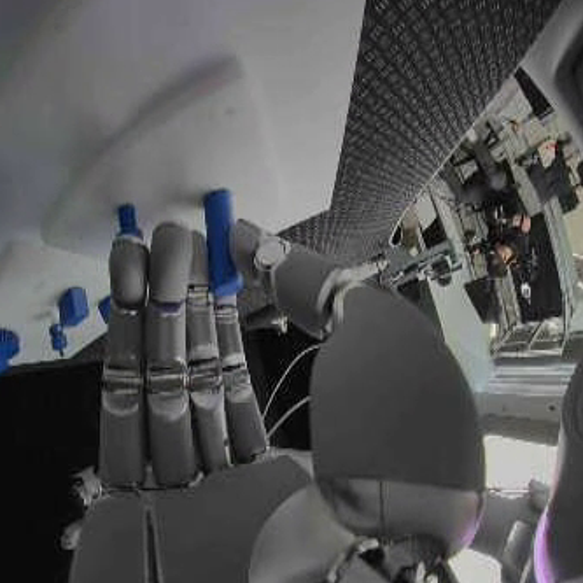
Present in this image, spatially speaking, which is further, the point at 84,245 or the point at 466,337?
the point at 466,337

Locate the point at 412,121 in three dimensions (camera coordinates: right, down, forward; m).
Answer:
(0.089, -0.101, 0.146)

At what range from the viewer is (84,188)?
2.82 inches

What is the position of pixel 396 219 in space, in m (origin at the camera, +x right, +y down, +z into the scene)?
(0.179, -0.100, 0.377)

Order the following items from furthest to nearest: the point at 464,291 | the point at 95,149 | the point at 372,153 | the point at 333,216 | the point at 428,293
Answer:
the point at 464,291, the point at 428,293, the point at 333,216, the point at 372,153, the point at 95,149

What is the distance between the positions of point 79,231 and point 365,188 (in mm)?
234

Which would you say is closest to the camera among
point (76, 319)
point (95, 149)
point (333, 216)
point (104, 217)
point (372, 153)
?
point (95, 149)

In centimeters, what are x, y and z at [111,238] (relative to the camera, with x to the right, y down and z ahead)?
(-10.0, -2.6, 10.7)

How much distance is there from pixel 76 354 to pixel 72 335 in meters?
0.122

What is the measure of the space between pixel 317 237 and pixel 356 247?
16.9 centimetres

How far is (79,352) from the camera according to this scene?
10.35 inches

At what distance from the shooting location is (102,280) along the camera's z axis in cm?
13.5

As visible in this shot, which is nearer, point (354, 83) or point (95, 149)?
point (95, 149)

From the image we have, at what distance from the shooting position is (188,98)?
0.231ft

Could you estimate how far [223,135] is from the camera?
9.3 centimetres

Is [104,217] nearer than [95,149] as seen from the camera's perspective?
No

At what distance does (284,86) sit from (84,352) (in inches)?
15.62

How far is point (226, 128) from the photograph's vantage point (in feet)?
0.299

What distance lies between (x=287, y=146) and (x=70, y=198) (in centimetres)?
11.1

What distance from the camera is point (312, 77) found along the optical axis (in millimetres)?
88

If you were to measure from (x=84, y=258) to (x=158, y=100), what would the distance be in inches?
3.74

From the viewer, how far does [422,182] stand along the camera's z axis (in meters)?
0.264

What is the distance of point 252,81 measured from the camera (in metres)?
0.079
